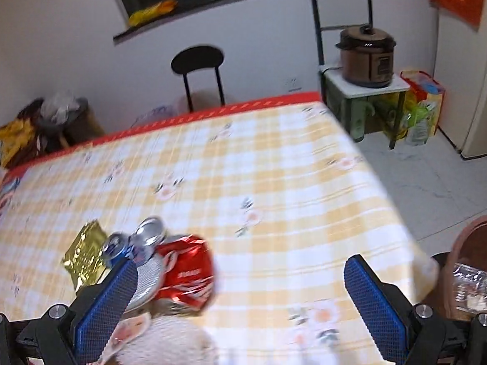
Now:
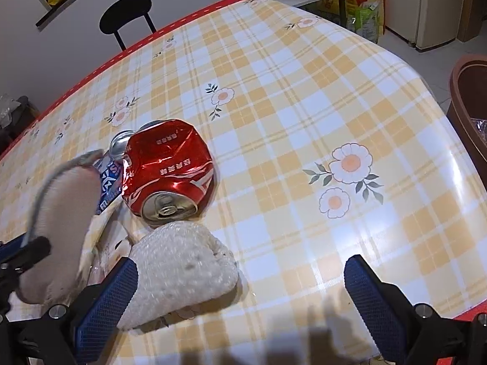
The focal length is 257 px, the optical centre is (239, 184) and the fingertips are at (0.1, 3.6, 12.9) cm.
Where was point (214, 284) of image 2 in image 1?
out of view
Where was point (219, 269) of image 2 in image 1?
[203, 364]
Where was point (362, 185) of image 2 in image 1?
[323, 334]
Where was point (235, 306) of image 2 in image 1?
out of view
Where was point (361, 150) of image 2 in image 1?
[335, 309]
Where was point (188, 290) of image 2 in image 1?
out of view
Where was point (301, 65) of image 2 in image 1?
[323, 211]
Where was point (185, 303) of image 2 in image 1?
out of view
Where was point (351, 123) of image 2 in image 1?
[338, 284]
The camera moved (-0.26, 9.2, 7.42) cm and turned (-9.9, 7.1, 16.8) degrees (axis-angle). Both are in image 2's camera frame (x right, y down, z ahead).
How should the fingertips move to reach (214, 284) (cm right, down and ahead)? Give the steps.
In image 1: out of view, so can't triangulate
Depth by eye ≈ 15.6 cm
Right of the camera ≈ -1.6 cm
Down from the camera ≈ 6.4 cm
From the fingertips = (right, down, depth) - fingertips = (-1.6, 6.4, 15.6) - (0.1, 3.6, 12.9) = (-1.7, 2.8, 2.7) cm
Between the fingers? no
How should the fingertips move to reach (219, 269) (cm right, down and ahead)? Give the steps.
In image 1: (203, 364)
Lens distortion: too large to triangulate
Depth by eye ≈ 16.1 cm
Right of the camera ≈ -1.3 cm
Down from the camera ≈ 5.5 cm
From the fingertips = (right, down, depth) - fingertips = (-1.3, 5.5, 16.1) - (0.1, 3.6, 12.9) = (-1.4, 1.9, 3.2) cm
Between the fingers? no
